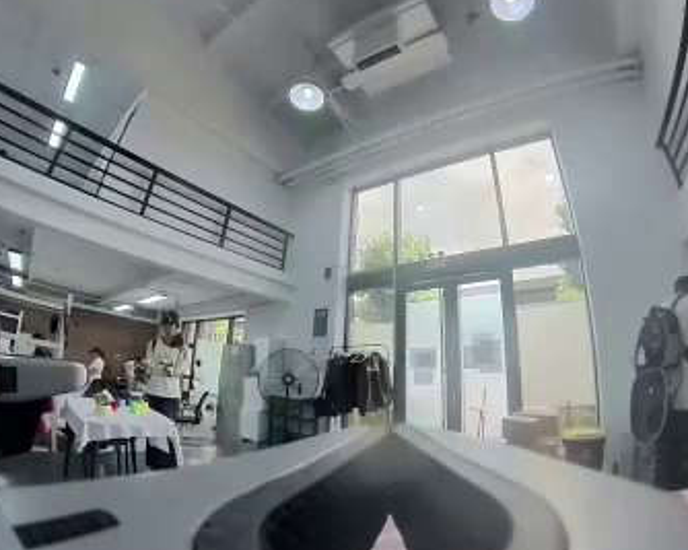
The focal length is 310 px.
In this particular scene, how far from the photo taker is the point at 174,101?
14.536 ft

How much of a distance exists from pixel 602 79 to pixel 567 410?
4.209 m

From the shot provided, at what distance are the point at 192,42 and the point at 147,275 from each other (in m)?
4.031

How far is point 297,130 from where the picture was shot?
6.197m

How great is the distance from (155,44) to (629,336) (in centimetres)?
765.3

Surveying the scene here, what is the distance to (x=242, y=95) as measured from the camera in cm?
530.4

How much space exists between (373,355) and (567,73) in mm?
4604

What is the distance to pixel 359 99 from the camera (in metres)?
5.112

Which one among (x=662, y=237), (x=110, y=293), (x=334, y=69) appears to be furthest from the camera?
(x=110, y=293)

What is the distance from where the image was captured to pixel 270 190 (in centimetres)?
583.8

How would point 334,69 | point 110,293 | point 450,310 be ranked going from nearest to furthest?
point 450,310 → point 334,69 → point 110,293

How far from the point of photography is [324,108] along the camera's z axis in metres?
5.535

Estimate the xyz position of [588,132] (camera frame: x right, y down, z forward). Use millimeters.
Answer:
(3109, -1894, 3070)

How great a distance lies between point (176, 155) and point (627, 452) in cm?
682.3

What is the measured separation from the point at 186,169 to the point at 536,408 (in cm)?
588.4

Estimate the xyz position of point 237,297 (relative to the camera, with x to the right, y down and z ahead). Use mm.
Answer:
(-2130, 449, 6170)

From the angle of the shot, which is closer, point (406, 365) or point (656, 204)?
point (656, 204)

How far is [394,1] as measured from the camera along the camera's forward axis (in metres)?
3.478

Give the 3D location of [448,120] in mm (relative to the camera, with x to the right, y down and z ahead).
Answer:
(1484, -2305, 4130)

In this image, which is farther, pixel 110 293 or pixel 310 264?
pixel 110 293

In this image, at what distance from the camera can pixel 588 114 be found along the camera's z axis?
3.102 meters

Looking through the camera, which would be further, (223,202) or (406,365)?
(223,202)

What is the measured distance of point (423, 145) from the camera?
15.119 ft
